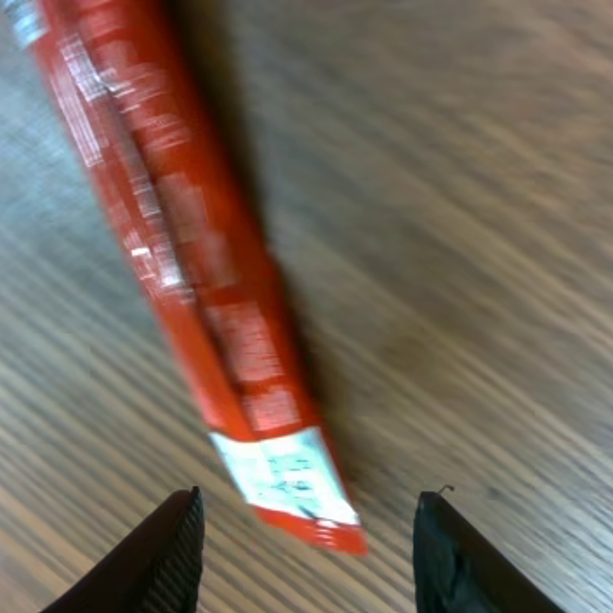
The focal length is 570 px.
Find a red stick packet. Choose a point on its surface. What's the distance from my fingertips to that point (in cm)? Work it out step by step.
Where the fingertips would meet: pixel (305, 518), depth ~ 9.5 cm
Red stick packet: pixel (98, 42), depth ~ 9.3 cm
Ahead = object depth - fingertip depth = 9.3 - 9.5 = -0.2 cm
Right of the fingertips ~ -3.4 cm
Down from the fingertips ~ -7.9 cm
Total distance = sqrt(ahead**2 + right**2 + down**2) = sqrt((-0.2)**2 + (-3.4)**2 + (-7.9)**2) = 8.6 cm
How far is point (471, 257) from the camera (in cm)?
9.6
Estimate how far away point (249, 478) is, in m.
0.129
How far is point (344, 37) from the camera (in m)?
0.089
